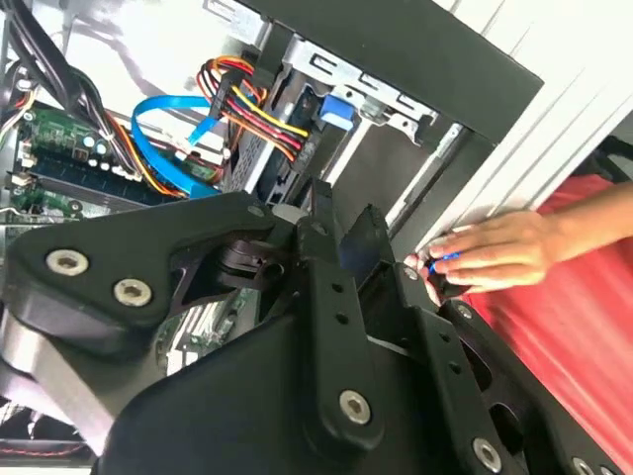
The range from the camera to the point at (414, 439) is 7.0 cm.
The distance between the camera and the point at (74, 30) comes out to 28.4 cm.
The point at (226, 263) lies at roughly 10.7 cm from the camera.
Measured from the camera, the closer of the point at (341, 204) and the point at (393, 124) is the point at (393, 124).
